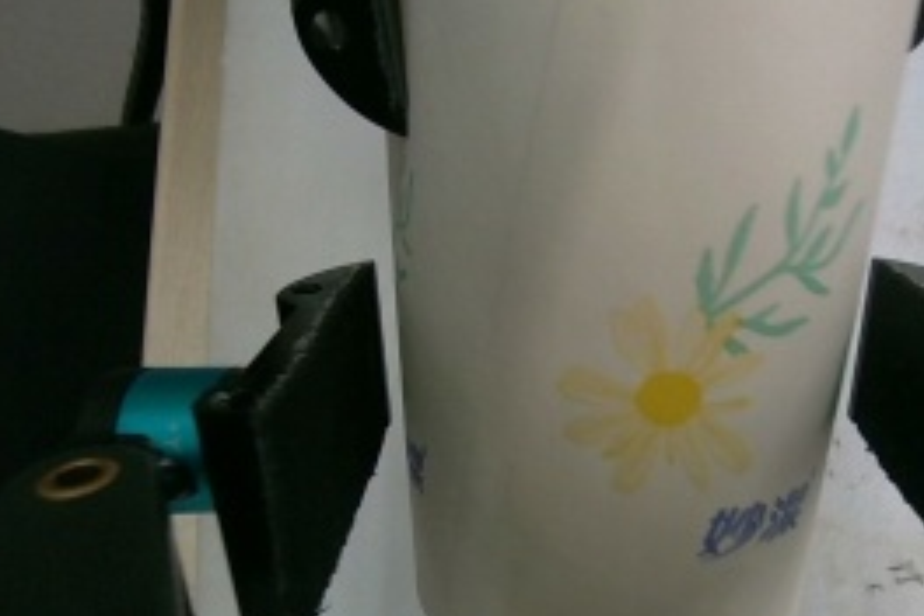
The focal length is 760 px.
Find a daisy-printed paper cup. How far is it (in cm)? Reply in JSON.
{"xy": [656, 71], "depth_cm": 5.4}
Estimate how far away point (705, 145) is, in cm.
5.7
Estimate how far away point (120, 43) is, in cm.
89.3
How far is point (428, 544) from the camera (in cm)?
8.3
